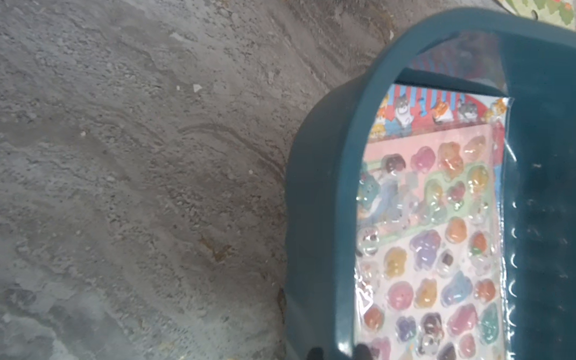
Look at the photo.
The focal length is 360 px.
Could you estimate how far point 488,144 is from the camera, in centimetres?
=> 15.8 cm
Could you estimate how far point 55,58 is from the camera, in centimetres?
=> 14.8 cm
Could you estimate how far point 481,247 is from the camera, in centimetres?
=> 15.9 cm
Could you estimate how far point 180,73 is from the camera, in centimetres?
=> 16.1 cm
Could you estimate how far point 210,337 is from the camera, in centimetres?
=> 16.1 cm
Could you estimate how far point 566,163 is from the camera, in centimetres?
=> 15.8 cm
